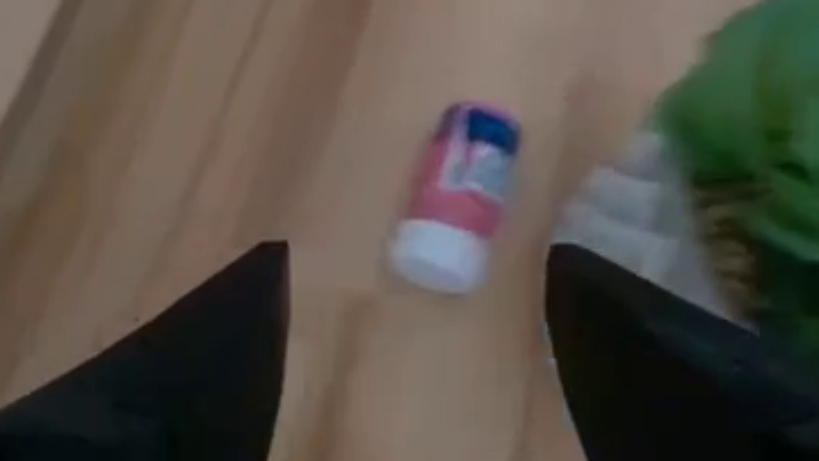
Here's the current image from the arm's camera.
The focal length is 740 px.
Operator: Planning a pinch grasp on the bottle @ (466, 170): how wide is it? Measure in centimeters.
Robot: About 3.8 centimeters.
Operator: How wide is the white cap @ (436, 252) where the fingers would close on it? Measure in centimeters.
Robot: Around 3.9 centimeters across.
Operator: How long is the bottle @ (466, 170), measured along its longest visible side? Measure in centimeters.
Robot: About 8.1 centimeters, I think.
